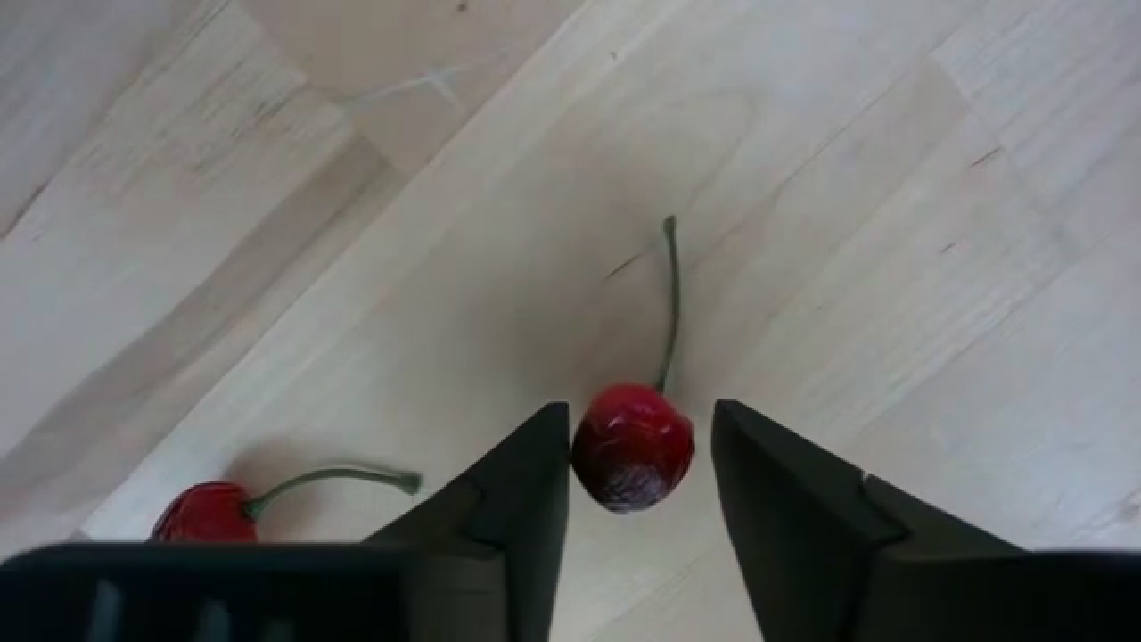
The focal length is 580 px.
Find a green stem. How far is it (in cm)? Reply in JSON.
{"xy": [405, 480], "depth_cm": 10.4}
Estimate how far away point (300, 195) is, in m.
0.094
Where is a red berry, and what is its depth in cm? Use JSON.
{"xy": [632, 452], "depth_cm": 9.2}
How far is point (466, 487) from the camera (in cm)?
7.1
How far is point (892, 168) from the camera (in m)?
0.096
